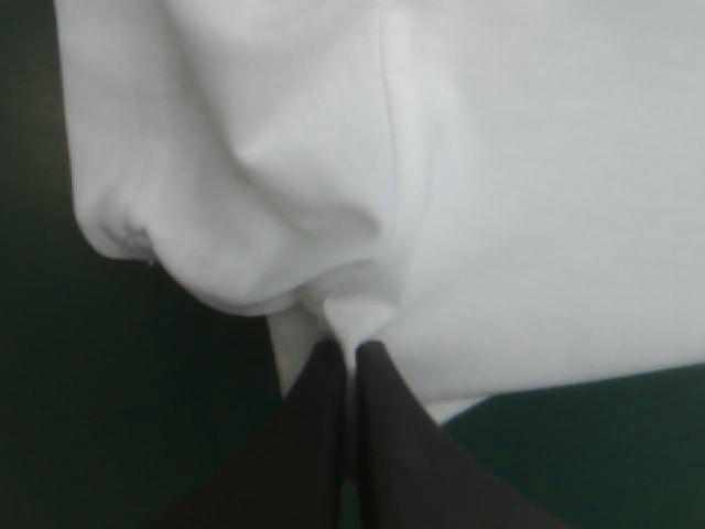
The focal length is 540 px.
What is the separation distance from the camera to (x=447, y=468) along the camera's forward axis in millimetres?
71

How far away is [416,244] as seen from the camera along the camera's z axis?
0.123m

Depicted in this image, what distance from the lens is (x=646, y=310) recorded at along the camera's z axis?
0.444ft

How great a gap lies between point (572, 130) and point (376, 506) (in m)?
0.096

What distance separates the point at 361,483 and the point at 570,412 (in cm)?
9.2

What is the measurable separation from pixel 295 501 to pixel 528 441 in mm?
127

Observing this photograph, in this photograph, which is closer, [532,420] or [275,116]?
[275,116]

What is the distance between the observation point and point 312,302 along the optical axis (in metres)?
0.120

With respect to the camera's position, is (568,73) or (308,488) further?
(568,73)

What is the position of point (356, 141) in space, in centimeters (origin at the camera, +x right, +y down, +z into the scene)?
(0.2, -2.0, 11.2)

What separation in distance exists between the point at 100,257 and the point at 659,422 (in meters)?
0.169

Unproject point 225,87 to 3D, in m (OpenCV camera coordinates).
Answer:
(-0.024, -0.030, 0.108)

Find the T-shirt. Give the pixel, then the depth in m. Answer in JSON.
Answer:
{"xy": [529, 222], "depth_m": 0.128}

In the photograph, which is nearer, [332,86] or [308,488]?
[308,488]

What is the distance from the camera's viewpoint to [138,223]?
0.115 meters

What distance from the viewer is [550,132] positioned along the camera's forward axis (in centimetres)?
12.6

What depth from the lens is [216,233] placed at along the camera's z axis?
4.55 inches

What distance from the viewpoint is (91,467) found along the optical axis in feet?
0.529
